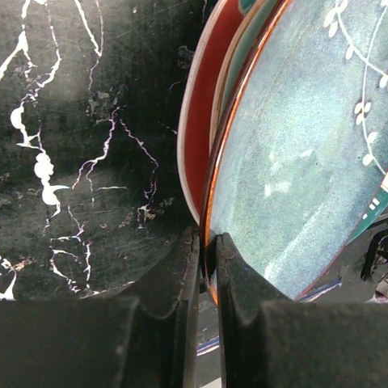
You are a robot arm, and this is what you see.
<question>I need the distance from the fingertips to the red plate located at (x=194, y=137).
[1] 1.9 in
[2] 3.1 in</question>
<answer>[1] 1.9 in</answer>
